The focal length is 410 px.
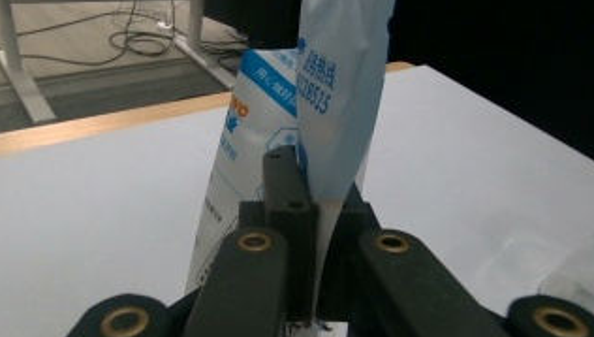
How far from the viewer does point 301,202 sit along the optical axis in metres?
0.09

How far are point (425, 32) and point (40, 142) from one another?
1186mm

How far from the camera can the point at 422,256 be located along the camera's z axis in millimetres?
74

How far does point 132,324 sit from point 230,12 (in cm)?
209.4

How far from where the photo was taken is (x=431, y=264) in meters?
0.07

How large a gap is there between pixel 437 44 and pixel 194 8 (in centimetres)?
112.3

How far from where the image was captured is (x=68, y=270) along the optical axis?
0.708ft

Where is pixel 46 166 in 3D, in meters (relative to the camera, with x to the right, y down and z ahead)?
(-0.174, -0.001, 0.273)

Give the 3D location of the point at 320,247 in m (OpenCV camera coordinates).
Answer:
(0.005, 0.017, 0.088)

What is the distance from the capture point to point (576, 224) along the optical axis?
1.279 ft

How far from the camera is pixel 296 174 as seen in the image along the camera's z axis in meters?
0.10

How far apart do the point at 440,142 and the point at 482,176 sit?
57 mm

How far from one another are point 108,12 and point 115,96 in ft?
2.79

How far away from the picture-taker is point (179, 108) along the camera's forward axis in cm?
39.5

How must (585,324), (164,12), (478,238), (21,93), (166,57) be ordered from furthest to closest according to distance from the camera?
(164,12) → (166,57) → (21,93) → (478,238) → (585,324)

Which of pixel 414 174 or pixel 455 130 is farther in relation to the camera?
pixel 455 130

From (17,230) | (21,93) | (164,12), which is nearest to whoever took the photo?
(17,230)

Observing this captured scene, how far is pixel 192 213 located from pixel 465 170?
0.909 feet

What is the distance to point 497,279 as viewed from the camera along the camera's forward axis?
0.30 m

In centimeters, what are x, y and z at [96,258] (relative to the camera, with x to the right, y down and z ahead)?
(-11.6, 5.2, 22.6)

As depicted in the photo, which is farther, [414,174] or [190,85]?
[190,85]

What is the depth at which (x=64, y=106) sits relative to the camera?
54.62 inches

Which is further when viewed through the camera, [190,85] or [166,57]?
[166,57]
